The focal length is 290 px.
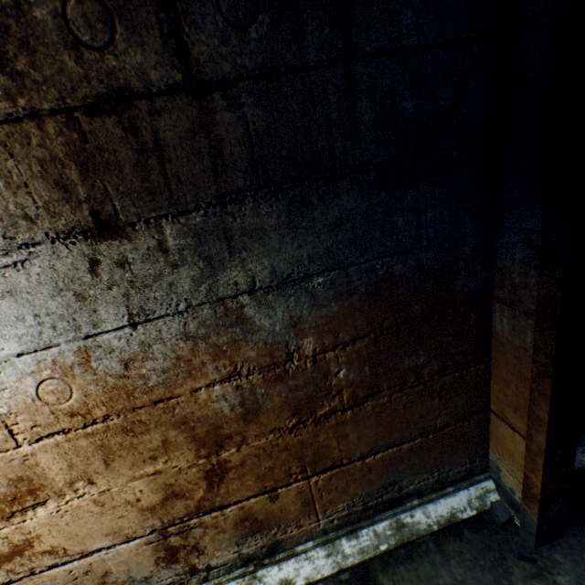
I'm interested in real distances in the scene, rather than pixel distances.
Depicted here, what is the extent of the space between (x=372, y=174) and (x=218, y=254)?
2.07ft

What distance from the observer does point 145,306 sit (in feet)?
3.39

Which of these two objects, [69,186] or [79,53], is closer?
[79,53]

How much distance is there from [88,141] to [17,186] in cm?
25

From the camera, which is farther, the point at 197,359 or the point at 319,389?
the point at 319,389

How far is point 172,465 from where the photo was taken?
125 centimetres

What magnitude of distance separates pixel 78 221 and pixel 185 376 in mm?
643

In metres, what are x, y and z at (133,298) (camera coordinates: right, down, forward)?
(-0.55, 0.02, 1.02)

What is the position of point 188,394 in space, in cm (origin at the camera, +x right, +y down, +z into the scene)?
(-41, 41, 117)

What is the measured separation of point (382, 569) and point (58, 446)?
166 centimetres

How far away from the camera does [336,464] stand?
144 cm

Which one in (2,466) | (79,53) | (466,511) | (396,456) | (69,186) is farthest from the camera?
(466,511)

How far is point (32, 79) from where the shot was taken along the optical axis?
774 mm

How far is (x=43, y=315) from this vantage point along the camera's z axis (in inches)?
38.3

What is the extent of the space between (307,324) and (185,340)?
0.48m

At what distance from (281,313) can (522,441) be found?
132 cm

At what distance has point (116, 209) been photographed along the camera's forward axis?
928mm

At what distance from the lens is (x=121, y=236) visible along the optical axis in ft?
3.13

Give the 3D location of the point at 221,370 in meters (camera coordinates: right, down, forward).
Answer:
(-0.28, 0.31, 1.17)

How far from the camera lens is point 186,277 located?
1.03 meters

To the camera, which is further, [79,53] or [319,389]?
[319,389]

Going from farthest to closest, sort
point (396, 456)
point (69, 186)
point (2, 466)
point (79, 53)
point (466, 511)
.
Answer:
point (466, 511) > point (396, 456) > point (2, 466) > point (69, 186) > point (79, 53)

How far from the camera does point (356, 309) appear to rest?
1213 millimetres
